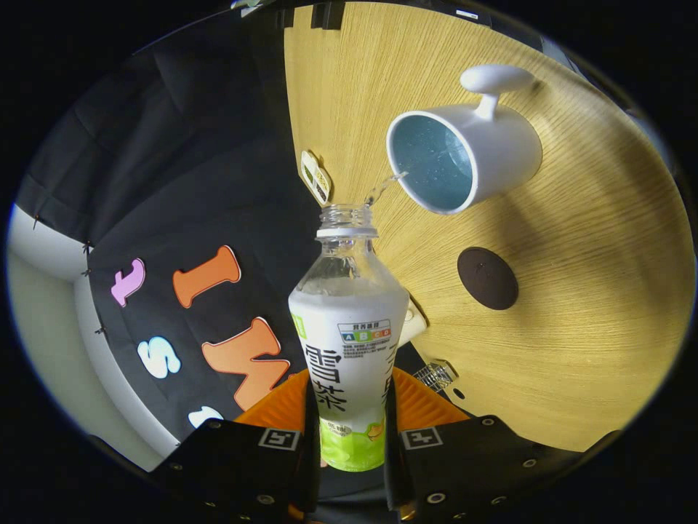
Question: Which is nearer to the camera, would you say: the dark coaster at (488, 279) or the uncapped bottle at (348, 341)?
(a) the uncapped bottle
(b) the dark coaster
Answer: a

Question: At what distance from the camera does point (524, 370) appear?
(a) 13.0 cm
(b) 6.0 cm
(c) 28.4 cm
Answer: c

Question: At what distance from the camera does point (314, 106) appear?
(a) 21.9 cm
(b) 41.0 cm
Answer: b

